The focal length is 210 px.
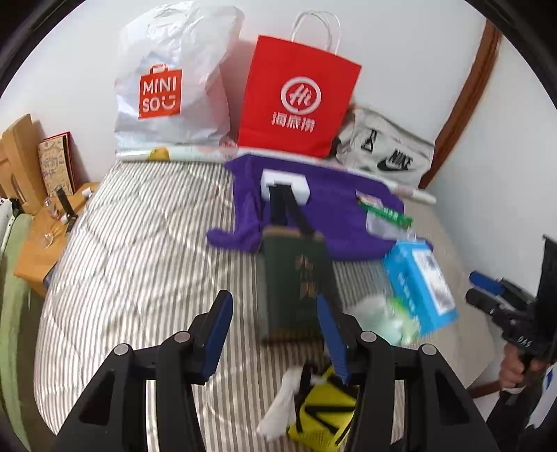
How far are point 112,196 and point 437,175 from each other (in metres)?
1.01

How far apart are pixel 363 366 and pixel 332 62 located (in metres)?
0.48

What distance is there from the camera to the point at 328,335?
3.51 inches

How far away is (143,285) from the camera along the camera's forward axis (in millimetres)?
222

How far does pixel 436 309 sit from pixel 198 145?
0.50 m

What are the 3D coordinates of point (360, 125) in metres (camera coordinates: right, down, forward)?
(0.211, -0.290, 0.449)

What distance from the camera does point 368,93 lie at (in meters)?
0.46

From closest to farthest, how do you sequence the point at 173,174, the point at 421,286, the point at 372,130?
the point at 421,286
the point at 173,174
the point at 372,130

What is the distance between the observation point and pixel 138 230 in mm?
268

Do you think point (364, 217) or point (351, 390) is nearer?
point (351, 390)

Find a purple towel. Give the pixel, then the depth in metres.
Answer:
[323,206], 0.393 metres

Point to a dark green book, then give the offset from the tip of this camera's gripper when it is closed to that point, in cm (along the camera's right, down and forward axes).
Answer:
(299, 278), offset (2.4, 0.2, 8.0)

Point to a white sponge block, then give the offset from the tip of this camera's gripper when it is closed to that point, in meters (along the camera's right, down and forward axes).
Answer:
(286, 183), offset (0.019, -0.133, 0.221)

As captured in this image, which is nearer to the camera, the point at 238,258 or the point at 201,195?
the point at 238,258

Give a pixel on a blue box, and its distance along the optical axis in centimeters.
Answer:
(421,282), 26.0 centimeters

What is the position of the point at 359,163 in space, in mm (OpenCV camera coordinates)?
(213, -198, 490)

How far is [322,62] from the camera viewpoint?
310 millimetres

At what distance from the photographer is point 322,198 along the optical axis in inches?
16.16

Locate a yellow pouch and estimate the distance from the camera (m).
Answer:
[323, 410], 0.169 m

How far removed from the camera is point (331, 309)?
96 millimetres

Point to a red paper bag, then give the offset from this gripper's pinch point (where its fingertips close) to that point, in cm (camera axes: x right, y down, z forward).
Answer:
[299, 101], offset (5.0, -32.9, 24.9)

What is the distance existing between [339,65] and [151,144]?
41.5 centimetres

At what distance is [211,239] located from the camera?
265mm
